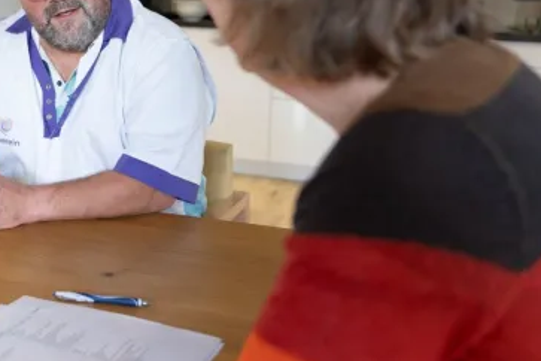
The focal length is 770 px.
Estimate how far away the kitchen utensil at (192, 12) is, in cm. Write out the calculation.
Edge pixels: (175, 10), (207, 10)
True span parallel to the image plane ≈ 16.6 cm
Span in the image = 207 - 175 = 32 px
Distance = focal length * true span / span in the image = 770 * 16.6 / 32 = 399.4 cm
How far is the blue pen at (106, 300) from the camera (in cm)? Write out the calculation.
Edge pixels: (52, 294), (148, 304)
True span parallel to the image plane ≈ 12.0 cm
Span in the image = sqrt((148 - 52)^2 + (304 - 294)^2) = 97 px
Distance = focal length * true span / span in the image = 770 * 12.0 / 97 = 95.3 cm
